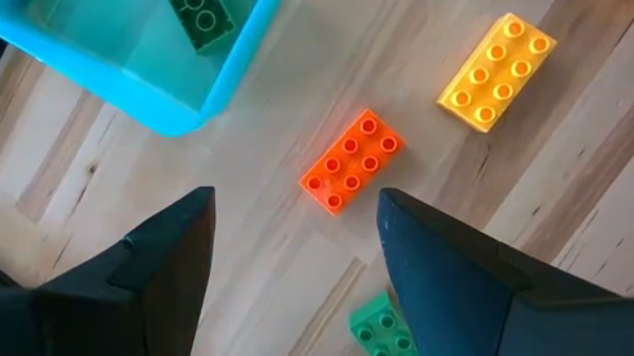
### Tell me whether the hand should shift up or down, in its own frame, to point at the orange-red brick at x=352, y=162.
Down

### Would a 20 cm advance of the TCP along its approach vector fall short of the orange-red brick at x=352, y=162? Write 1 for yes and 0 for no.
0

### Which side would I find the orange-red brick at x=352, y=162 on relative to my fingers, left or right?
Right

